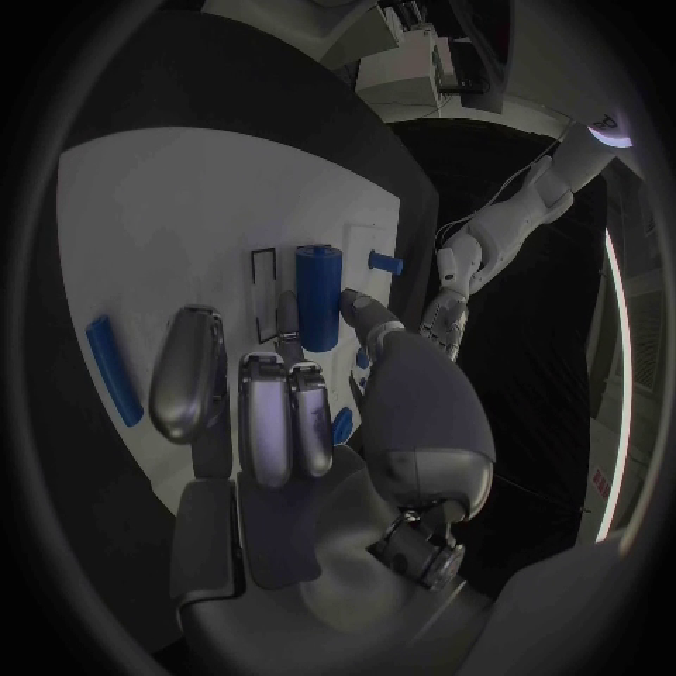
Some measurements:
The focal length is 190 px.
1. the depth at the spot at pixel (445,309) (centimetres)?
34.3
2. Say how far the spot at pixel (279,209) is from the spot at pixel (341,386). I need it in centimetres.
21.3
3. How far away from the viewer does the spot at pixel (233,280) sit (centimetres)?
11.7
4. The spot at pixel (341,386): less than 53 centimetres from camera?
yes
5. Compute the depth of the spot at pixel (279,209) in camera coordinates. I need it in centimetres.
12.9
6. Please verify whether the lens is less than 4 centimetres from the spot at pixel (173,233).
no
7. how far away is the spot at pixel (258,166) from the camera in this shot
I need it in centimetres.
10.6
